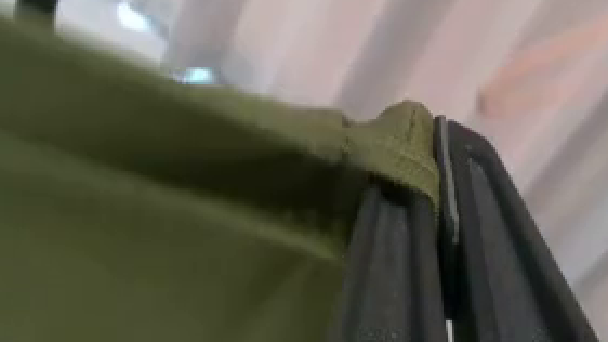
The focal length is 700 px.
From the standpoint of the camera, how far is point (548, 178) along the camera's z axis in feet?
4.12

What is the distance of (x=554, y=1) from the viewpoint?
1168 mm

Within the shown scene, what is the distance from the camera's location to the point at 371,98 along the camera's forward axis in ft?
4.71

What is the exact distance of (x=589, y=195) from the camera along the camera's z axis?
121.6 cm

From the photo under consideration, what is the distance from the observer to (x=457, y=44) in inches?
51.14

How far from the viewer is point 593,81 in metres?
1.16

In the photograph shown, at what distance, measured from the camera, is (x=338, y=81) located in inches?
57.87
